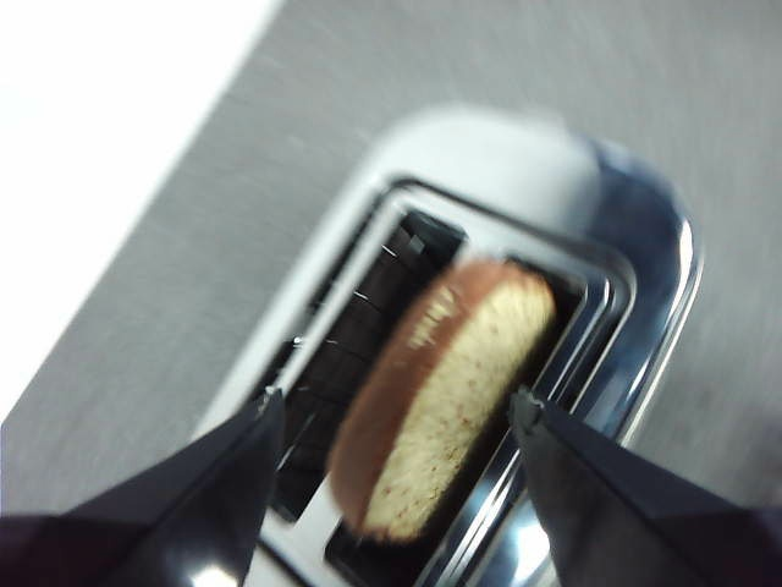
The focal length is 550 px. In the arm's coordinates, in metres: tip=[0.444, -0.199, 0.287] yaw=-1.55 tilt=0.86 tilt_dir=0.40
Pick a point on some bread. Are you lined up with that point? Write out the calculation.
Bread: pixel (444, 372)
Where the gripper would land if lowered straight down: (492, 453)
Error right in the picture ≈ -0.002 m
Error up in the picture ≈ 0.019 m
Picture right, in the arm's axes = (cos(yaw), sin(yaw)) = (cos(-1.55), sin(-1.55)) = (0.021, -1.000)
Picture up, in the arm's axes = (-sin(yaw), cos(yaw)) = (1.000, 0.021)
Move = error right * picture right + error up * picture up = -0.002 * (0.021, -1.000) + 0.019 * (1.000, 0.021) = (0.019, 0.002) m
New position = tip + move = (0.444, -0.199) + (0.019, 0.002) = (0.463, -0.197) m
Distance to move = sqrt(0.019^2 + 0.002^2) = 0.019 m
Lined up (within 0.02 m)? 0.019 < 0.02, so yes
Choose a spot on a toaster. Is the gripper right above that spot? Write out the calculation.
Toaster: pixel (462, 182)
Where the gripper would land if lowered straight down: (492, 453)
Error right in the picture ≈ -0.002 m
Error up in the picture ≈ 0.113 m
Picture right, in the arm's axes = (cos(yaw), sin(yaw)) = (cos(-1.55), sin(-1.55)) = (0.021, -1.000)
Picture up, in the arm's axes = (-sin(yaw), cos(yaw)) = (1.000, 0.021)
Move = error right * picture right + error up * picture up = -0.002 * (0.021, -1.000) + 0.113 * (1.000, 0.021) = (0.113, 0.004) m
New position = tip + move = (0.444, -0.199) + (0.113, 0.004) = (0.557, -0.195) m
Distance to move = sqrt(0.113^2 + 0.004^2) = 0.113 m
Lined up (within 0.02 m)? 0.113 >= 0.02, so no
